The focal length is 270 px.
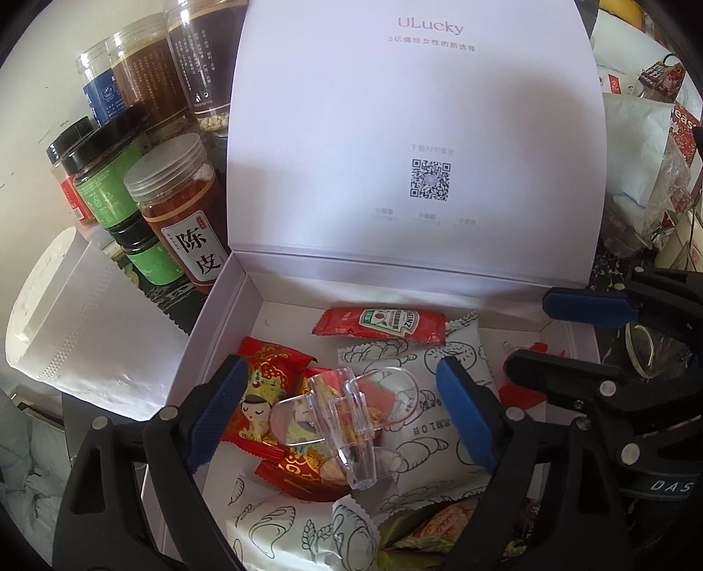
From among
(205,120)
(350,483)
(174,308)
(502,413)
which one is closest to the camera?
(502,413)

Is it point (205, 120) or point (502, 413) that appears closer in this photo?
point (502, 413)

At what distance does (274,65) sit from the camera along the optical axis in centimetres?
11.1

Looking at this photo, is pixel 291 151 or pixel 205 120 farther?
pixel 205 120

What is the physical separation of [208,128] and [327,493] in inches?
9.63

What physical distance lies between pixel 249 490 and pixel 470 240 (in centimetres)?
18.2

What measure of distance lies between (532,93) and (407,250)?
0.379 feet

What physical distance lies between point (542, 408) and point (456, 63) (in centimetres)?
21.4

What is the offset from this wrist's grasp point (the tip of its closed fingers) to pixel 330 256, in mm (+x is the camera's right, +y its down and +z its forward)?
(-6, -48, 16)

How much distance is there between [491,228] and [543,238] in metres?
0.034

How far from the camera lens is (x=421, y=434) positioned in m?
0.103

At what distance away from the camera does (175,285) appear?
219 millimetres

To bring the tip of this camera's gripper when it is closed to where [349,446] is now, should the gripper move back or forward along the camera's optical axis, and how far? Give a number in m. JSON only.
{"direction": "back", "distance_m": 0.023}

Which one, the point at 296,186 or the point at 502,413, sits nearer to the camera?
the point at 502,413

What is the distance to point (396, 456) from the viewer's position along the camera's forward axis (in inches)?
4.00

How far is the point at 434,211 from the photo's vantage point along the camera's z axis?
4.92 inches

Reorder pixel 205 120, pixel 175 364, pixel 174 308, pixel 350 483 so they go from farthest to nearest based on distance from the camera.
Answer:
pixel 174 308 → pixel 205 120 → pixel 175 364 → pixel 350 483

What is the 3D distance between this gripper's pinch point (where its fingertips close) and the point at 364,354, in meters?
0.020

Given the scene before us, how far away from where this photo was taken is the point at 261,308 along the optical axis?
0.633ft

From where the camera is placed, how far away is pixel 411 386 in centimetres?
11.8

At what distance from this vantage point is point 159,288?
8.63 inches

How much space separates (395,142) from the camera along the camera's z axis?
0.381ft

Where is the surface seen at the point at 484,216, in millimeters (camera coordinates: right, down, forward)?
(72, -33, 120)

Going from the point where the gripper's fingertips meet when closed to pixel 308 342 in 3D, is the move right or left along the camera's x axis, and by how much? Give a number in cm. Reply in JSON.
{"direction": "left", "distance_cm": 2.3}

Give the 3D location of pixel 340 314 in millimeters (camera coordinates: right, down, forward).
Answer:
(-1, 20, 167)

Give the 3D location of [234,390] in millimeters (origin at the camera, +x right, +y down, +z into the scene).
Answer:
(-42, 42, 92)

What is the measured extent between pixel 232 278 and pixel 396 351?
106mm
